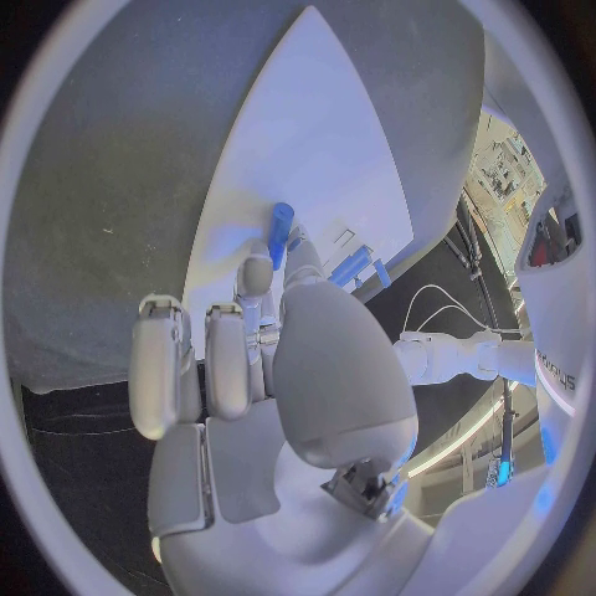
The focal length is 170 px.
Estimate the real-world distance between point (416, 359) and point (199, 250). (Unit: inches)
Around 17.8 inches, point to point.
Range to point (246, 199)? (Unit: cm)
9.5 centimetres from the camera.
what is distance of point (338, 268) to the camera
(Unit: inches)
Around 7.6 inches.
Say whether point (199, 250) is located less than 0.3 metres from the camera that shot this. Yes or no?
yes
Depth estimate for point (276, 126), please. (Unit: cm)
About 6.6 centimetres from the camera.
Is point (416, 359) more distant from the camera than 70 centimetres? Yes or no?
no
